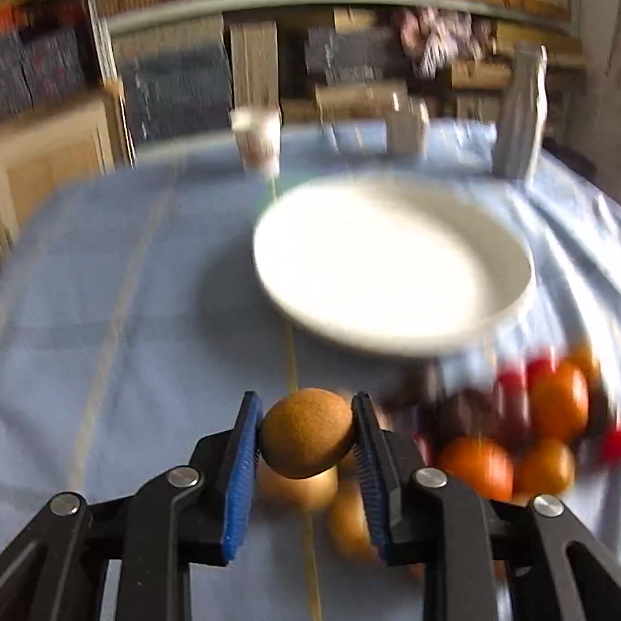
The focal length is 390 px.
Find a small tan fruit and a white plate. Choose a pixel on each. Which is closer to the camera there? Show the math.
Small tan fruit: pixel (305, 432), depth ≈ 10.1 cm
White plate: pixel (393, 265), depth ≈ 35.8 cm
Comparison: 10.1 < 35.8
Closer: small tan fruit
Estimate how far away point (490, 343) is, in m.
0.29
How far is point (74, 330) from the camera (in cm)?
32.4
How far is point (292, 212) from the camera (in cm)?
39.4
